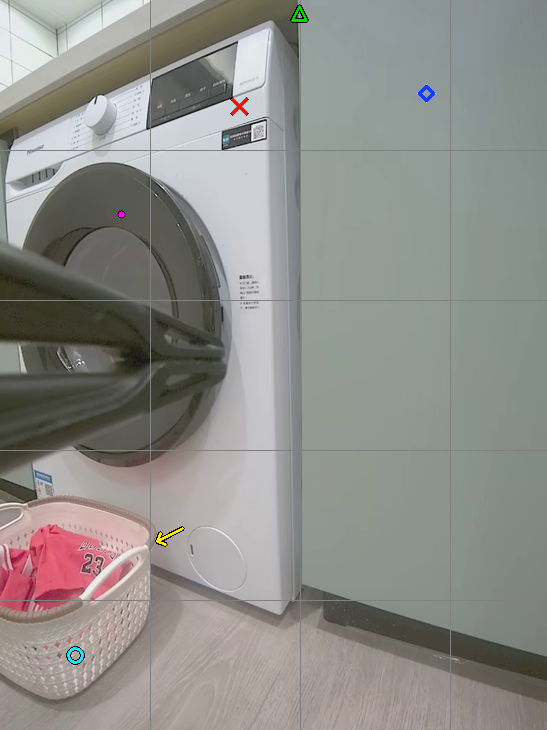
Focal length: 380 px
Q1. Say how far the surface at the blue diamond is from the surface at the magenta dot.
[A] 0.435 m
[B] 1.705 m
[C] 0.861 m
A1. A

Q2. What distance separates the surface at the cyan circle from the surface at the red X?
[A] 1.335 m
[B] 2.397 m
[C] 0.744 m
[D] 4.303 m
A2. C

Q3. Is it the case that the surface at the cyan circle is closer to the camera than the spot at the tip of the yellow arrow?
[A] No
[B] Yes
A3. B

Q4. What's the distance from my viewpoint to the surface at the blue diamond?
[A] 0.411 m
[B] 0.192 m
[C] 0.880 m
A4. A

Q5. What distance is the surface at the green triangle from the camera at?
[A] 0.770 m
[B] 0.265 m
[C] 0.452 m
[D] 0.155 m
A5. C

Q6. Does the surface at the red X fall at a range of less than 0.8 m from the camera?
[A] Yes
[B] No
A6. A

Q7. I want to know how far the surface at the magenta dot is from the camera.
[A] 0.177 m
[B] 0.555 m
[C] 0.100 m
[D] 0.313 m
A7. B

